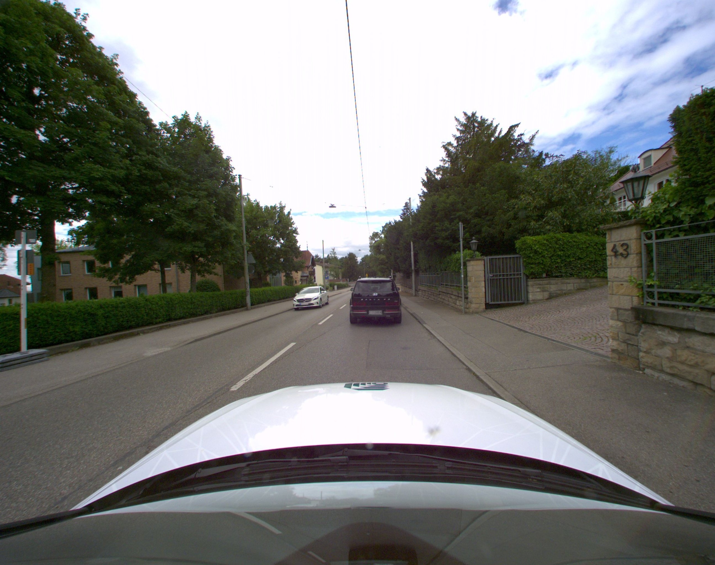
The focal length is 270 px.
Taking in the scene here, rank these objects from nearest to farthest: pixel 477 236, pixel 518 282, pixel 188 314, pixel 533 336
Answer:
1. pixel 533 336
2. pixel 518 282
3. pixel 477 236
4. pixel 188 314

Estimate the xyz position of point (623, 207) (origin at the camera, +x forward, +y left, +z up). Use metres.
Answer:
(3.88, -3.79, 1.05)

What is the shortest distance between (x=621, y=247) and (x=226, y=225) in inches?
650

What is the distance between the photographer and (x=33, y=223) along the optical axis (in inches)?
481

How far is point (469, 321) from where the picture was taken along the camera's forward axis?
8.68 m

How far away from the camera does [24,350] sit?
22.5 feet

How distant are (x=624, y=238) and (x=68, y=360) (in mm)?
11493

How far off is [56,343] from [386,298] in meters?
9.72

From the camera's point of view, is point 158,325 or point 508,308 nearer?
point 508,308

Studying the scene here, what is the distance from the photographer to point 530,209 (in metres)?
11.4

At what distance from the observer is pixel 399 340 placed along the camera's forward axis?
7.06 meters

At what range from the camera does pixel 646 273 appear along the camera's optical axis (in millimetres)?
3647

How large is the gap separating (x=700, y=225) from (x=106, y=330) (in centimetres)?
1389

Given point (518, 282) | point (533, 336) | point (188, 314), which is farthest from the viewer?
point (188, 314)

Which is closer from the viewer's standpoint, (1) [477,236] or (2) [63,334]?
(2) [63,334]

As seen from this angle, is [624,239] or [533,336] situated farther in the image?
[533,336]

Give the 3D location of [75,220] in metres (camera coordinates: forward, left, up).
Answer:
(14.57, 15.62, 3.25)

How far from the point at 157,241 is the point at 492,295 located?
641 inches

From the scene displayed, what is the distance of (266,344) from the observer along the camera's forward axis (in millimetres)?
6893

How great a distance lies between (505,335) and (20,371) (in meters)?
11.0

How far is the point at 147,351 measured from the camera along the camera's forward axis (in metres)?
7.18

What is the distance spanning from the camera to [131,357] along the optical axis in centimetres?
654

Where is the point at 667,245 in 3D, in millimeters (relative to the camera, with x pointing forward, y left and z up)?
(3466, -3947, 459)
